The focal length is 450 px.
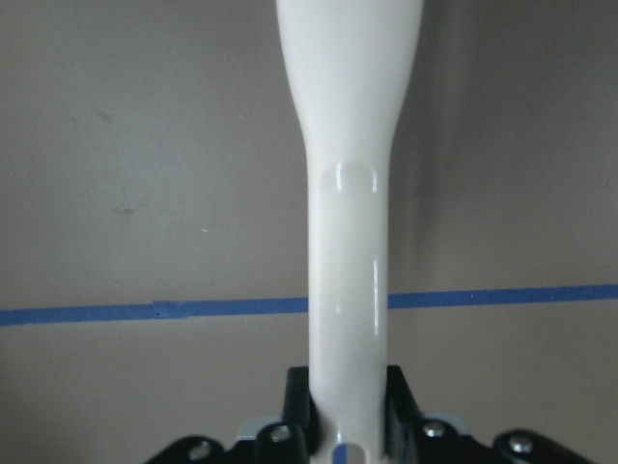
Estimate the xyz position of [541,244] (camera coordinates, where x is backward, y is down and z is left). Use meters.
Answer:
(-0.237, 0.008, -0.120)

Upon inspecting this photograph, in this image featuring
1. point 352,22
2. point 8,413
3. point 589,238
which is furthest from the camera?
point 8,413

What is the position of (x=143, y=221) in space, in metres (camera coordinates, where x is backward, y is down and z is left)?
(-0.217, -0.003, 0.083)

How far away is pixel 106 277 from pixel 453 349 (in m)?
0.196

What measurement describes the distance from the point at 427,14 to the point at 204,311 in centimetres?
18.0

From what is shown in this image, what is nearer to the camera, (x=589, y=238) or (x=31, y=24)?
(x=31, y=24)

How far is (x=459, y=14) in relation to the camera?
0.616ft

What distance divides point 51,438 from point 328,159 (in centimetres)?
26.4

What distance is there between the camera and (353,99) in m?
0.126

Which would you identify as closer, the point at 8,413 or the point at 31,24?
the point at 31,24

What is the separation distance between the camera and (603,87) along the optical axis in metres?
0.204

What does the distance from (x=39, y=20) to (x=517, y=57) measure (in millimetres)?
202

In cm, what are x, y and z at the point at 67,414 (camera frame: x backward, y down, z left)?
(-26.4, 11.0, 14.7)

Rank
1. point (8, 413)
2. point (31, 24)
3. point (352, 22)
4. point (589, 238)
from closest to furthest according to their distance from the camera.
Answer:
point (352, 22)
point (31, 24)
point (589, 238)
point (8, 413)

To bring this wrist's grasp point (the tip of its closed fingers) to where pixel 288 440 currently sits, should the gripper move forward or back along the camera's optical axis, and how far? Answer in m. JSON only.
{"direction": "back", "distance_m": 0.050}

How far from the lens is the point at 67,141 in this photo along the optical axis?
0.655 feet

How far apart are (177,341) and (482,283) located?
0.561ft

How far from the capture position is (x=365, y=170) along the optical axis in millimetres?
129

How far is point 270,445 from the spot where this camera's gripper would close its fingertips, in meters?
0.056

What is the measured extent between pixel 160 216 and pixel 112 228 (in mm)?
25

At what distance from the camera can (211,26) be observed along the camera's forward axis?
7.24 inches

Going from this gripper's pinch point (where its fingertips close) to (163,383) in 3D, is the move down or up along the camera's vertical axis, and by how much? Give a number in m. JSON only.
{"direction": "down", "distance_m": 0.030}

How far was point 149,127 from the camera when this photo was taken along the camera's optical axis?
199mm

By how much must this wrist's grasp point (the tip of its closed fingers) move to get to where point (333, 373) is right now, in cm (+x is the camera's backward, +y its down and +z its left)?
(2.4, -1.6, 0.5)

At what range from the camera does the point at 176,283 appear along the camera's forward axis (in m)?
0.233

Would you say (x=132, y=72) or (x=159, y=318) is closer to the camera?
(x=132, y=72)

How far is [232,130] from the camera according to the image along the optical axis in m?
0.202
